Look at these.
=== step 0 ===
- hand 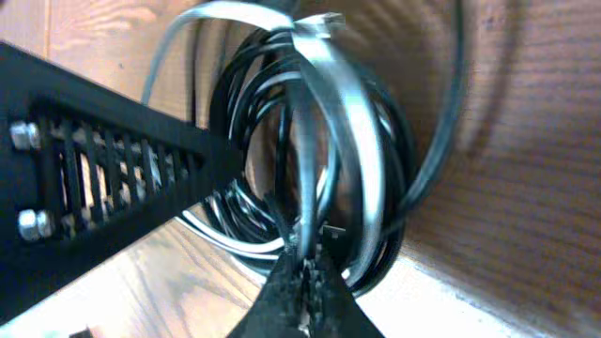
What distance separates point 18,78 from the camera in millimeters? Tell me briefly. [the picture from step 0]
The camera is 69 millimetres from point 18,78.
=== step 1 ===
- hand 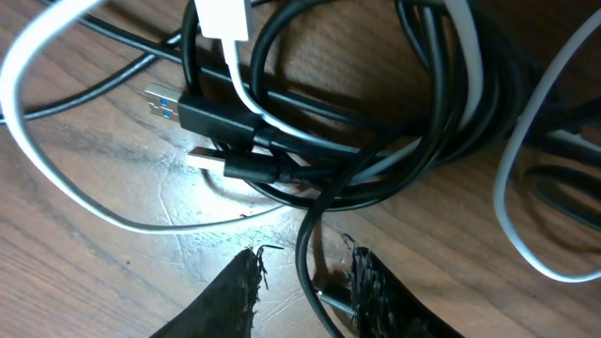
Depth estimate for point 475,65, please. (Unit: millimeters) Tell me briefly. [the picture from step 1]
Estimated at 84 millimetres.
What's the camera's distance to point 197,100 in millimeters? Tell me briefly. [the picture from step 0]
It's 211 millimetres away.
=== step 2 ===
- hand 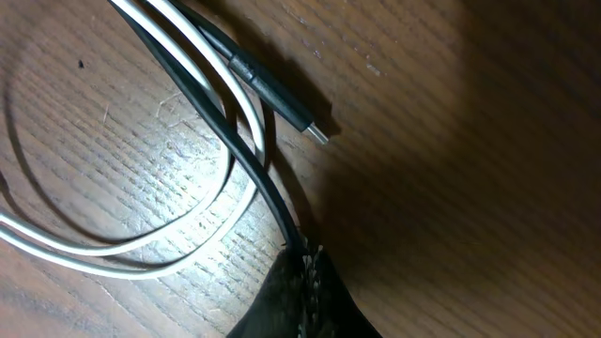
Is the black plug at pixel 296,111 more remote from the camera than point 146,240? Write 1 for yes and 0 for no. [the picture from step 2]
0
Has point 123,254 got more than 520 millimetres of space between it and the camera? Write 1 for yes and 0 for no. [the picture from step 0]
0
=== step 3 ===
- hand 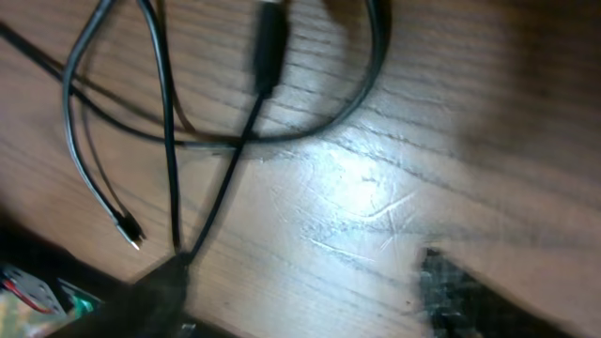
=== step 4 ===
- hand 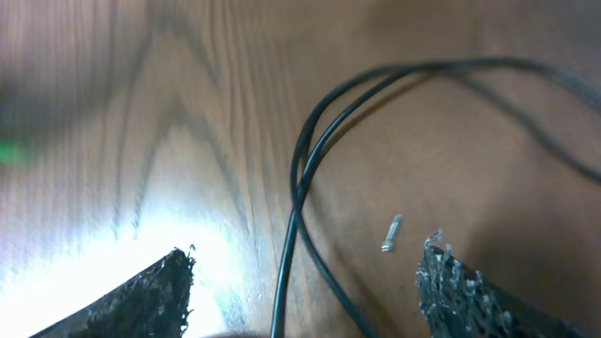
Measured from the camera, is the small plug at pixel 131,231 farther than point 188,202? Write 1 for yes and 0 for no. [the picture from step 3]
1
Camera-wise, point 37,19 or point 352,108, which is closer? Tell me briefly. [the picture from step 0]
It's point 352,108.
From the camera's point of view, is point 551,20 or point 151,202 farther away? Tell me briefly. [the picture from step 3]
The farther one is point 151,202.
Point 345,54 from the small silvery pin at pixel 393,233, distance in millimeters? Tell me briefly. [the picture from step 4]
Straight line: 127 millimetres.
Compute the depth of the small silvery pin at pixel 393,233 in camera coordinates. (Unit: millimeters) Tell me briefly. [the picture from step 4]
The camera is 181 millimetres from the small silvery pin at pixel 393,233.
